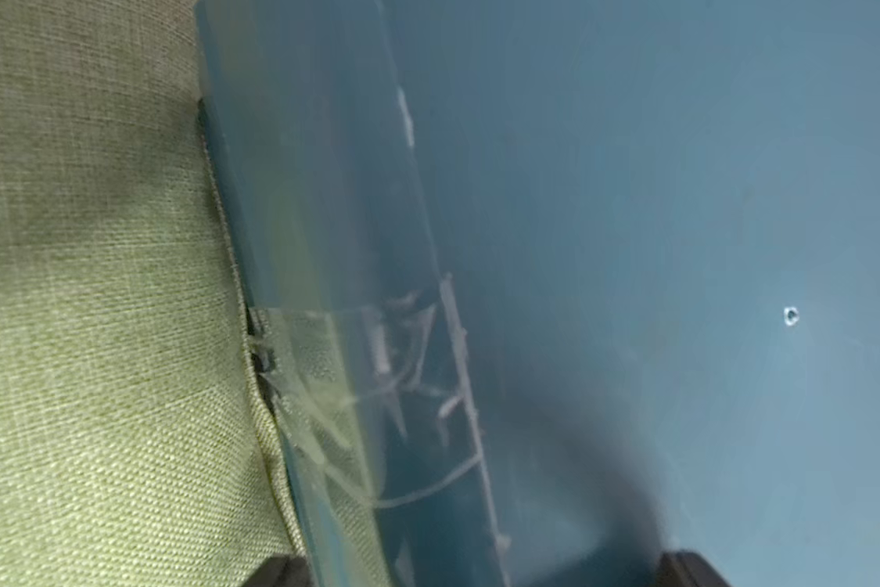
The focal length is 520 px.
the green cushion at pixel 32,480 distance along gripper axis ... 0.035 m
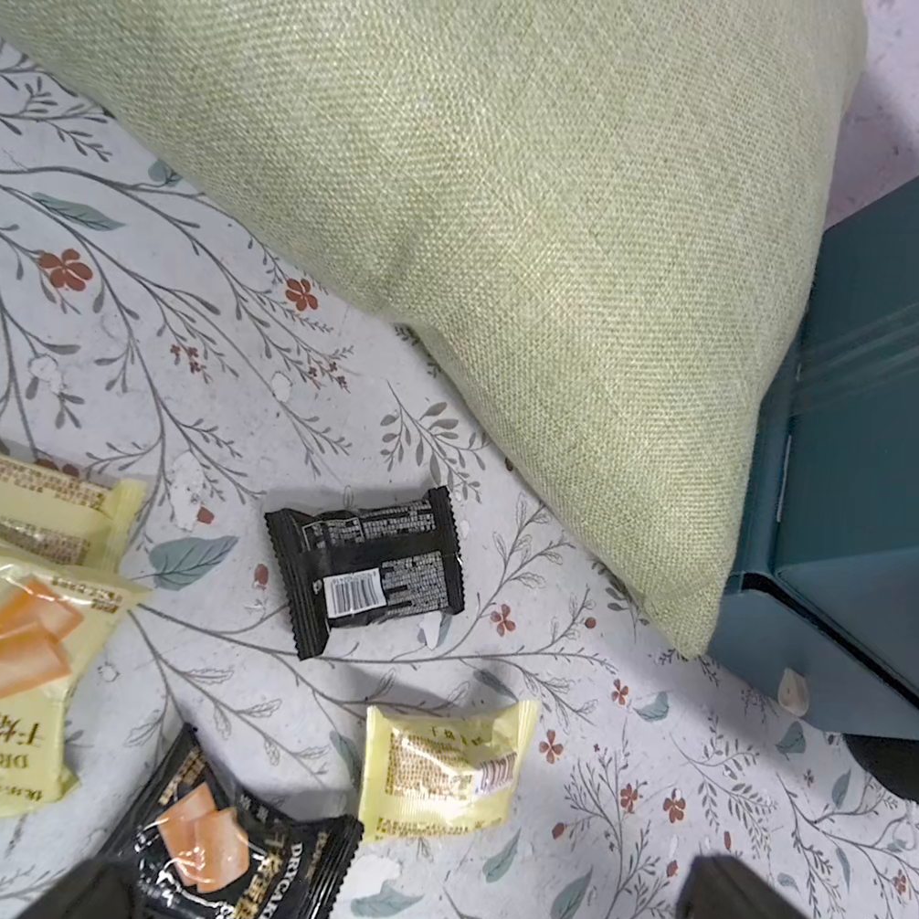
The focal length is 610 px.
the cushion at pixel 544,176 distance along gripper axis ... 0.146 m
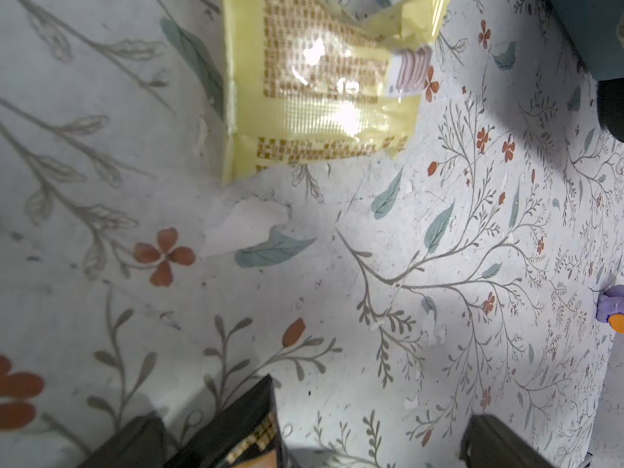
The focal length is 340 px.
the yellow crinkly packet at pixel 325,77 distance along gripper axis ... 0.036 m
